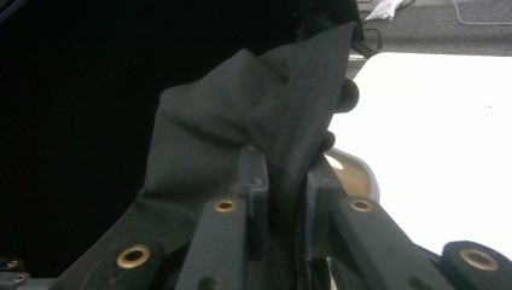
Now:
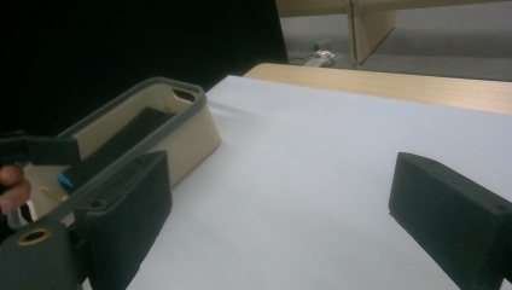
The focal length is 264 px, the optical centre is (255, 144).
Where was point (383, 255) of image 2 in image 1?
out of view
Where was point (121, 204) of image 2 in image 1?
on the gripper
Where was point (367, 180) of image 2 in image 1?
out of view
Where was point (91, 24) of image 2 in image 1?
[140, 26]
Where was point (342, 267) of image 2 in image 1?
out of view
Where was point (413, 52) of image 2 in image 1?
out of view
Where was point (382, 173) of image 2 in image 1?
out of view
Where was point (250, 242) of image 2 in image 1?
out of view
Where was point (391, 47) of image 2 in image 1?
out of view
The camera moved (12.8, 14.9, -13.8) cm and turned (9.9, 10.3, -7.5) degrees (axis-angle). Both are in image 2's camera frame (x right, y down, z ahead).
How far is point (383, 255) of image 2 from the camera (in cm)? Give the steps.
In image 1: out of view, so can't triangulate
Depth ~ 22.5 cm
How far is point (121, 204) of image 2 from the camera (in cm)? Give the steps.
In image 1: it moves with the camera, so can't triangulate
Depth ~ 6.4 cm
